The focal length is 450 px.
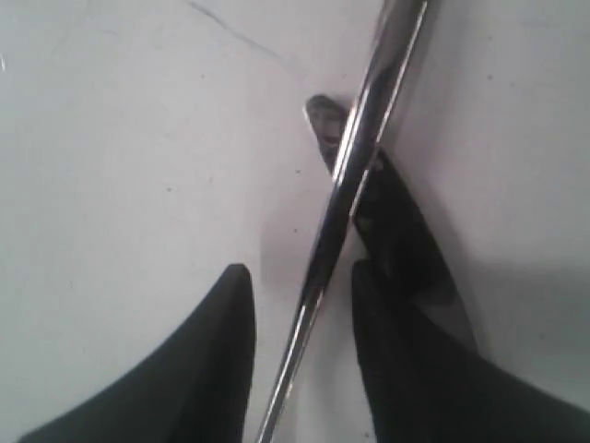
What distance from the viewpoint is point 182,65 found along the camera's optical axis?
133 mm

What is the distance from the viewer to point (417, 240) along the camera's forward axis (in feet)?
0.392

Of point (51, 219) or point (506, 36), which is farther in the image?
point (51, 219)

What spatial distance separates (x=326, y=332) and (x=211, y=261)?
0.042 m

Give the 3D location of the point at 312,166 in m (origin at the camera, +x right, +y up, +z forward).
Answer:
(0.006, 0.010, 0.130)

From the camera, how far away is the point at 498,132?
0.116m

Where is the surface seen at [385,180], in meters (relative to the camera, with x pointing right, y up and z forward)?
(0.024, 0.006, 0.119)

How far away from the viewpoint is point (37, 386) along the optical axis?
0.177 m

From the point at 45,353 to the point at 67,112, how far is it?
0.300ft

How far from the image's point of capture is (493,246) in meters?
0.123

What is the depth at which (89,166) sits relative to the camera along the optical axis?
0.149m

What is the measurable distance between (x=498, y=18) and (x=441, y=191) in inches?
1.75

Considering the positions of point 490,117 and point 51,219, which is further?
point 51,219

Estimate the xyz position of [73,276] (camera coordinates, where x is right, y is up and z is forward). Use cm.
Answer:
(-7.7, -2.6, 16.1)

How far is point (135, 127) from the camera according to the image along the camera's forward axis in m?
0.142

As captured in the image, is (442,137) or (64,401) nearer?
(442,137)

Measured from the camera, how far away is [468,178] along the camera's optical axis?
4.72 inches

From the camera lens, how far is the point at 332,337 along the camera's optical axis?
140mm

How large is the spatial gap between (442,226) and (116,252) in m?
0.105

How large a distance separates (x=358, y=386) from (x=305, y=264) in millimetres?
41

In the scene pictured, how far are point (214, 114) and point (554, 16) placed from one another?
9.1 centimetres
